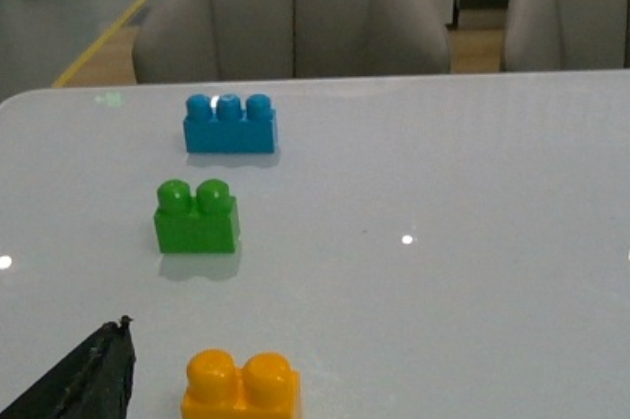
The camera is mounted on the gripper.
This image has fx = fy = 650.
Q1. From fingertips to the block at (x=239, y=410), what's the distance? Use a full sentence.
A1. Right now, the block at (x=239, y=410) is 282 millimeters from the gripper tips.

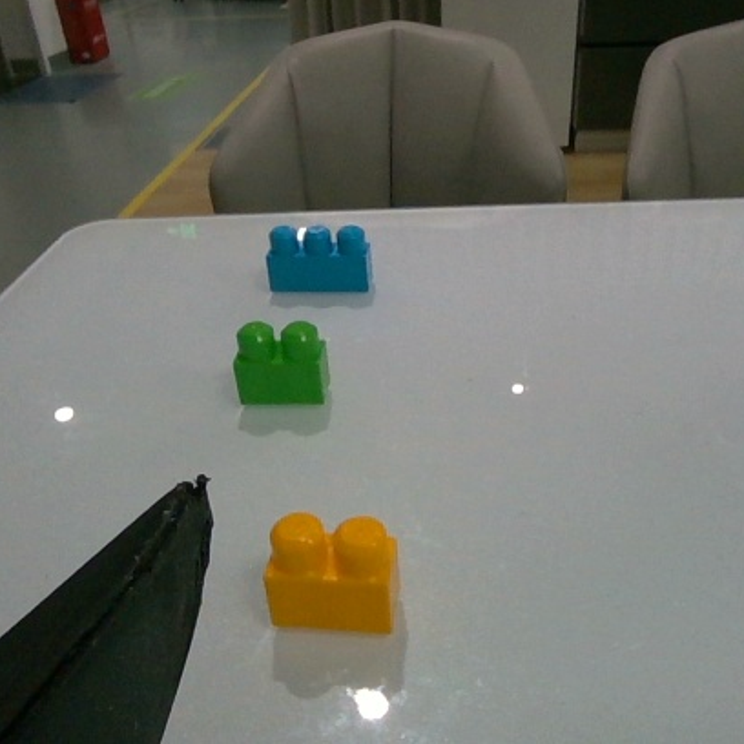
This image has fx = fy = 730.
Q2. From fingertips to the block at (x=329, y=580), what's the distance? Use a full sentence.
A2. Right now, the block at (x=329, y=580) is 282 millimeters from the gripper tips.

